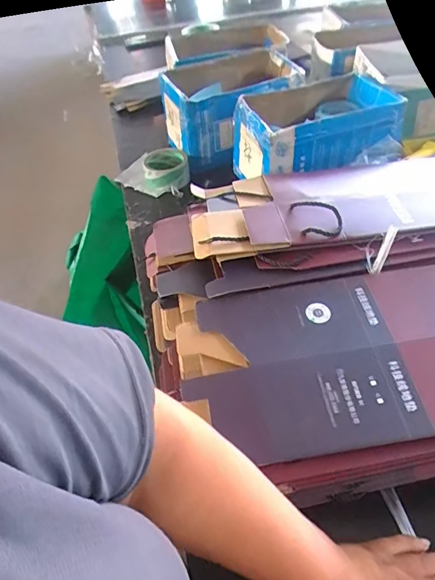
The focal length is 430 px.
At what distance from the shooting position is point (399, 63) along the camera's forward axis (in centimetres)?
87.1

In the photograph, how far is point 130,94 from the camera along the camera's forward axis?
108.7cm

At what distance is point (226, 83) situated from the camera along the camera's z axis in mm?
893

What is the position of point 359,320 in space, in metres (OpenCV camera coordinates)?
(0.155, 0.034, 0.471)

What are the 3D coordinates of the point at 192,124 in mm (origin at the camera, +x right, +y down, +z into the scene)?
(-46, -301, 788)

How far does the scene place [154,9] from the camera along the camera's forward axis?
4.535ft

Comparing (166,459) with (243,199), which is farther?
(243,199)

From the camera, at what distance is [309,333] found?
18.44 inches

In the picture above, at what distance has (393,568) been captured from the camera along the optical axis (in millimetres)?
388

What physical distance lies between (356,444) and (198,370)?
0.172 meters

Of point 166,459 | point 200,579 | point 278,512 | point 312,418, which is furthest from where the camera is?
point 200,579

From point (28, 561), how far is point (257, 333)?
13.75 inches

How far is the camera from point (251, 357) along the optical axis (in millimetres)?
455

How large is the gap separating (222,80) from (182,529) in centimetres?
83.1

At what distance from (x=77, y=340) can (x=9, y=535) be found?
0.127 meters

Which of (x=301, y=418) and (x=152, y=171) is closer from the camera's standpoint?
(x=301, y=418)

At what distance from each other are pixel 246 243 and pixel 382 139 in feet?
1.337

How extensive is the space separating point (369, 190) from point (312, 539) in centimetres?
47.0

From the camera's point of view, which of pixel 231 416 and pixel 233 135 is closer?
pixel 231 416

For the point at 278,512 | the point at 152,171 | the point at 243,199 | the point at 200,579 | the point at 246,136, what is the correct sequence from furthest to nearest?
1. the point at 152,171
2. the point at 246,136
3. the point at 243,199
4. the point at 200,579
5. the point at 278,512

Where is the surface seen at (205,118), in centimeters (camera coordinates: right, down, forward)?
(-2.1, -31.2, 78.9)

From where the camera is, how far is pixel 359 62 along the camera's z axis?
0.843m

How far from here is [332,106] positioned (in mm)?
834
